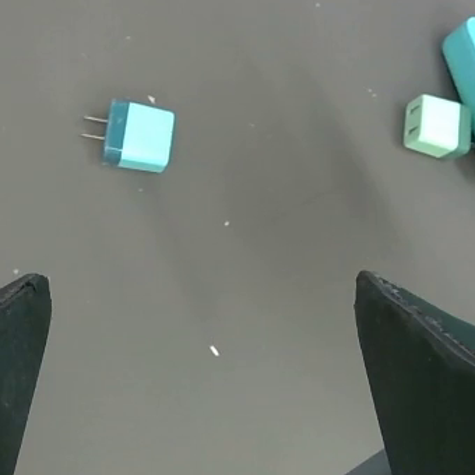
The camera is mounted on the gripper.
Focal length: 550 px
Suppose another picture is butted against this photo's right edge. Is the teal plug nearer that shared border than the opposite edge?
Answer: no
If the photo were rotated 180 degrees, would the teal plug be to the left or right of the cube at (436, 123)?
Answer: right
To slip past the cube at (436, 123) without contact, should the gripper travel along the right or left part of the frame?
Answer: left
